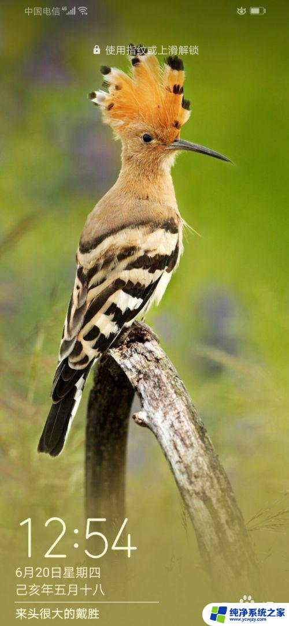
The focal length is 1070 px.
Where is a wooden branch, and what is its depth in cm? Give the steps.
Location: (177, 448)
Opposite edges: (107, 352), (250, 591)
Apparent size = sqrt((250 - 107)^2 + (591 - 352)^2) = 279 px
Physical size ≈ 17.1 cm
Depth = focal length * physical size / apparent size = 1070 * 17.1 / 279 = 65.6 cm
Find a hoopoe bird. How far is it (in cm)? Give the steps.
Location: (126, 227)
Opposite edges: (54, 455), (170, 58)
Apparent size = sqrt((170 - 54)^2 + (455 - 58)^2) = 414 px
Physical size ≈ 32.4 cm
Depth = focal length * physical size / apparent size = 1070 * 32.4 / 414 = 83.7 cm
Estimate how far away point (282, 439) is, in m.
0.891
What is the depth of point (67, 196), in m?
1.050
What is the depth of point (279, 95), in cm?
92.1
